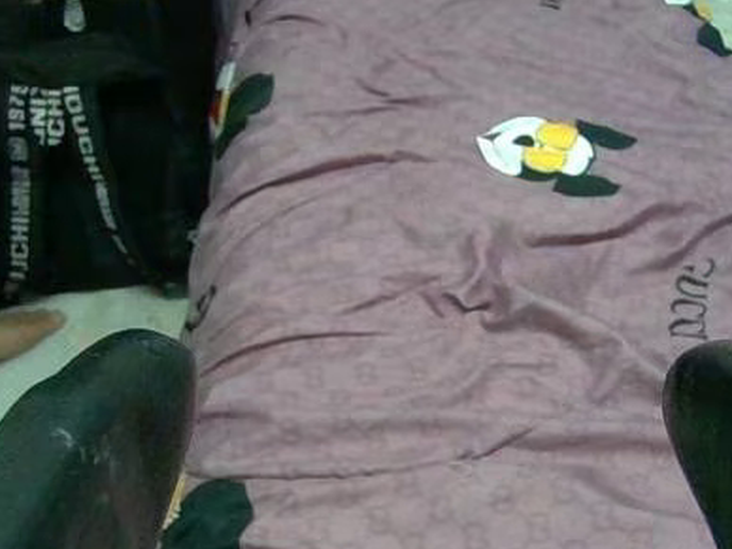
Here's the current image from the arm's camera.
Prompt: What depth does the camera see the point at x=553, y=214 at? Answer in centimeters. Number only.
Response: 59.4

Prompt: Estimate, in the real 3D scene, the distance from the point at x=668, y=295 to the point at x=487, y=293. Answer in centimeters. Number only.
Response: 12.5

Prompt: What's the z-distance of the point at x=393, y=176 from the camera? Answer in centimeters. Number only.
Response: 64.5

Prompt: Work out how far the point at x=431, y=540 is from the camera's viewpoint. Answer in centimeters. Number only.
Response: 39.5

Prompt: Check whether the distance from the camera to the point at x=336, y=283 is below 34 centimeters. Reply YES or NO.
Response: NO

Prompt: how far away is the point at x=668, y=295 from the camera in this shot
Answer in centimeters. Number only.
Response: 52.3

